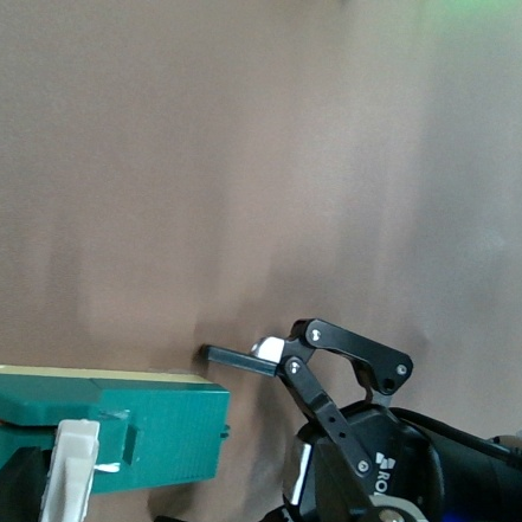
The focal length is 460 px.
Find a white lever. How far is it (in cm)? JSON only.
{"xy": [75, 450], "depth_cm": 13.1}
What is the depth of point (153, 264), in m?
0.222
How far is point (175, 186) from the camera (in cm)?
22.6
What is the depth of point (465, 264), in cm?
39.4
